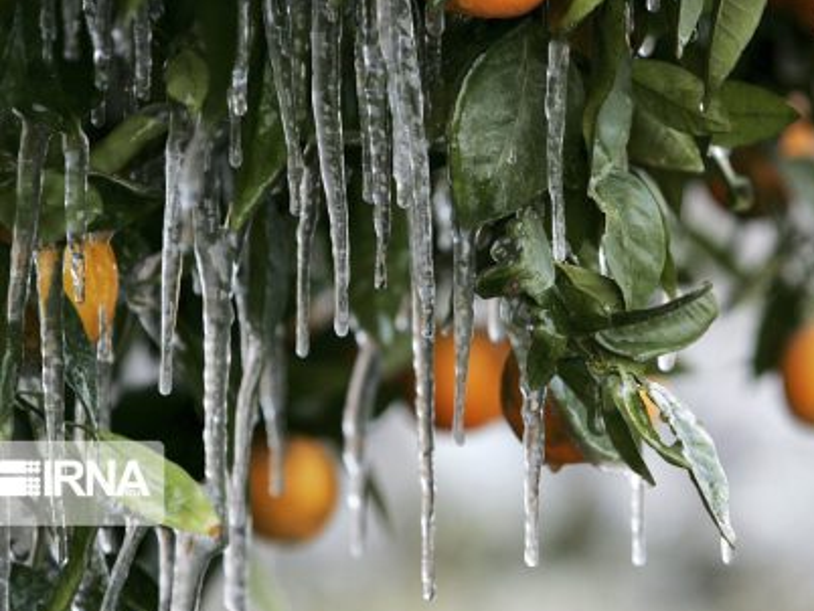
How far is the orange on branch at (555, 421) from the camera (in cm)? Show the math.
Edge pixels: (510, 352), (580, 464)
True span ≈ 6.6 cm
Span in pixels = √((580 − 510)² + (464 − 352)²) = 132 px
Focal length ≈ 5450 px
Depth = focal length × true span / span in pixels = 5450 × 6.6 / 132 = 272.5 cm
